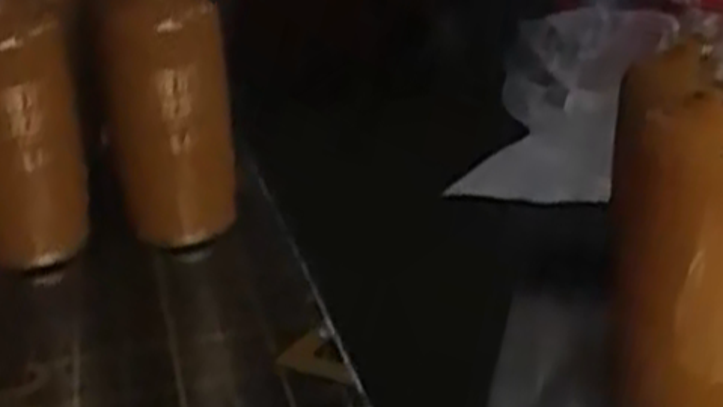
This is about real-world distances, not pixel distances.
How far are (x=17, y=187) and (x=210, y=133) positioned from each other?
137 millimetres

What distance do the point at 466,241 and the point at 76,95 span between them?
1.066 ft

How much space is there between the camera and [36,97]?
75.4 cm

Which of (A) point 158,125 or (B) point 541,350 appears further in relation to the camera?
(B) point 541,350

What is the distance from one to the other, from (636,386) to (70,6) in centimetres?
50.8

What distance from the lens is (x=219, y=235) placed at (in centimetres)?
77.7

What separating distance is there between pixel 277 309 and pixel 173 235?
5.94 inches

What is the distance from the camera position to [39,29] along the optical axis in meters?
0.77

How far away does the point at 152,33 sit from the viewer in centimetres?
77.9

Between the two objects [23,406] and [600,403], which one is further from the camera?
[600,403]

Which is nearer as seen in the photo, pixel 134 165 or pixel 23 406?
pixel 23 406

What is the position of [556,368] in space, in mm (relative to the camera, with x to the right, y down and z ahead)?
(151, 127, 883)

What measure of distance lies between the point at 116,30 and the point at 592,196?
0.37m

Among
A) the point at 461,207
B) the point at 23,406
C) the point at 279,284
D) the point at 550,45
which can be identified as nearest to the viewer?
the point at 23,406

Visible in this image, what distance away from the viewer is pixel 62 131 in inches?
30.77

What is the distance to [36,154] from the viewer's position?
2.452 ft

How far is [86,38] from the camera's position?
83.9 centimetres

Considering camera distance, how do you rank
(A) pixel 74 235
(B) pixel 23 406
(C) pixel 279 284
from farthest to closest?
(A) pixel 74 235 > (C) pixel 279 284 > (B) pixel 23 406

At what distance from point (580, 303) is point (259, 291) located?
0.799ft

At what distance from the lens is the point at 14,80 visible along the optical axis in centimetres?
74.6

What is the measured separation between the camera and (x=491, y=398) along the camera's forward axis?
3.228 feet

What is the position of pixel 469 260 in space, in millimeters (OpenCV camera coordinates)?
(87, 46, 917)

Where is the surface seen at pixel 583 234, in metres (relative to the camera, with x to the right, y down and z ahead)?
(0.152, 0.021, 0.779)
